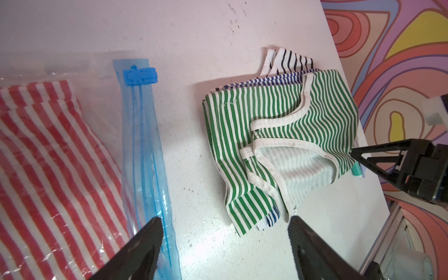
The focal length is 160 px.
Q: How much should the claw move across and up or down to aim at the blue slider at (139, 76)?
a) left 3.3 inches, then up 2.7 inches b) right 3.3 inches, then down 2.7 inches c) left 3.3 inches, then down 2.7 inches d) right 3.3 inches, then up 2.7 inches
A: a
Q: The blue slider at (139, 76): how far in front of the fingers, along the direction the hand points?
a) 4.1 inches b) 7.4 inches c) 1.3 inches d) 2.3 inches
A: a
